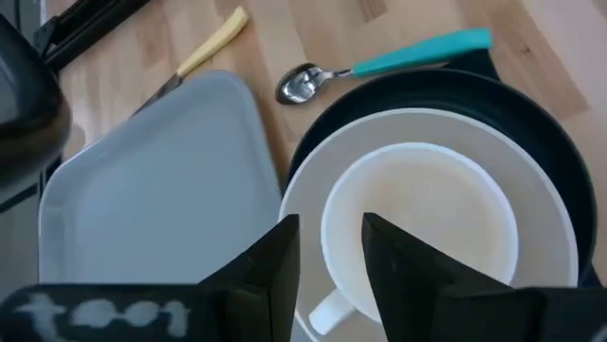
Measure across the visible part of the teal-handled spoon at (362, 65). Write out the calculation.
True size: about 19.0 cm
Opposite edges: (276, 91), (489, 29)
Size in pixels = sqrt((489 - 276)^2 + (91 - 29)^2) = 222 px
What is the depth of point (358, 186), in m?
0.165
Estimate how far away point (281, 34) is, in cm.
32.7
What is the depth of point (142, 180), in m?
0.368
